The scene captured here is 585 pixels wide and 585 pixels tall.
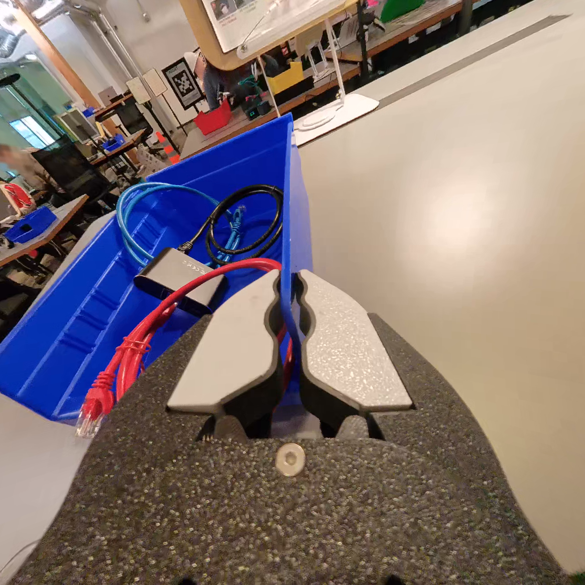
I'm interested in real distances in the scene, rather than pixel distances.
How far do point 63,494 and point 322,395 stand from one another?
0.876 ft

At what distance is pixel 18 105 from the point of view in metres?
4.676

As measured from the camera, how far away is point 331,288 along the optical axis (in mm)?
110

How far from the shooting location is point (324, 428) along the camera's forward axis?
0.520 feet

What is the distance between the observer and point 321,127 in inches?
19.75

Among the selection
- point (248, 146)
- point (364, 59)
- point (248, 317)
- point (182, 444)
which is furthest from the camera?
point (364, 59)

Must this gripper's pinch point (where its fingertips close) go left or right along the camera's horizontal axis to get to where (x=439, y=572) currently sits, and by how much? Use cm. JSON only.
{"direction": "right", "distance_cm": 2.3}

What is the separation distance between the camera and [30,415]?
270mm

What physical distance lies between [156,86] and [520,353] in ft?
19.645

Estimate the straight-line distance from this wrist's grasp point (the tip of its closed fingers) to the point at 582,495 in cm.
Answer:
16.6

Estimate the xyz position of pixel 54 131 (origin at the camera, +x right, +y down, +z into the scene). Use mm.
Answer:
(-4830, -3268, 4972)

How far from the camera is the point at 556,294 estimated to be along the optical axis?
162 mm

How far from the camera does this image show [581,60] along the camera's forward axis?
32.6 centimetres

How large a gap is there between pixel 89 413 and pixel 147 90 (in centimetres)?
598.4

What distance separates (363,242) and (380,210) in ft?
0.176

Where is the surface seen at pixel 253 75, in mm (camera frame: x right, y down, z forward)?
(-288, -1583, 1789)

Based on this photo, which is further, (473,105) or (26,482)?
(473,105)

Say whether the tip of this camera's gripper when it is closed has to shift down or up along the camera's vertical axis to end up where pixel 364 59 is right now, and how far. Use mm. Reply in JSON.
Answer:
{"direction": "up", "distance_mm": 1282}

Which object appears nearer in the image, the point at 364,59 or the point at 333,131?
the point at 333,131

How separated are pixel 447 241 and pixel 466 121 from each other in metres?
0.237

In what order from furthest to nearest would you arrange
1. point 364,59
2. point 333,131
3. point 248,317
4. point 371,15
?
point 371,15 → point 364,59 → point 333,131 → point 248,317

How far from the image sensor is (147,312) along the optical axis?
10.80 inches

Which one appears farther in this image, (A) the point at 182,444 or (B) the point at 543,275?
(B) the point at 543,275

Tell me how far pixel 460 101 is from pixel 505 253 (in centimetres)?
32.9

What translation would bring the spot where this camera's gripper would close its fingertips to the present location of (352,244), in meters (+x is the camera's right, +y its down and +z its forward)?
(0.064, -0.041, 0.117)

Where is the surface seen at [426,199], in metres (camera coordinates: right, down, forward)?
(0.144, -0.101, 0.264)

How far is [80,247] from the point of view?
1.883 feet
